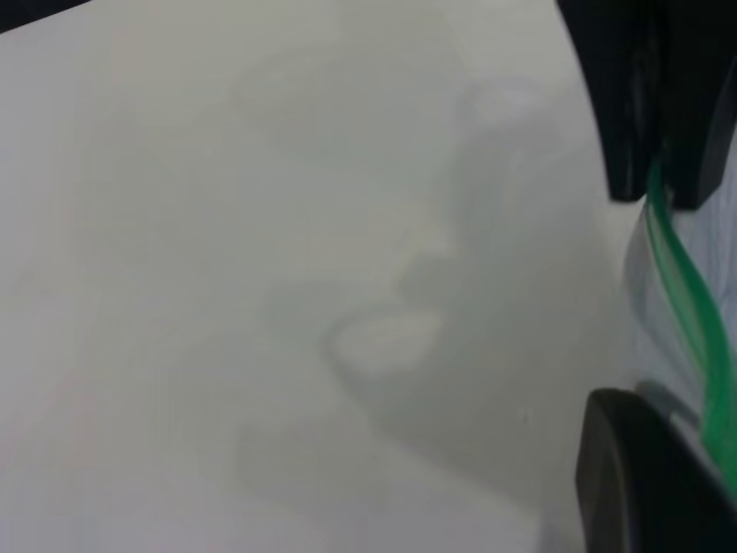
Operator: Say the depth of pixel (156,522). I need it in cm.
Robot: 25.3 cm
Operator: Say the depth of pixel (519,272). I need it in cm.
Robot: 28.3 cm
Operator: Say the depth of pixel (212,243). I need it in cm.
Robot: 32.1 cm
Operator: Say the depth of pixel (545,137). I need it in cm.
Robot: 31.9 cm
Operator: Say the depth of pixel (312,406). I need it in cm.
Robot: 26.7 cm
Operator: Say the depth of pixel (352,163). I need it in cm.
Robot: 33.3 cm
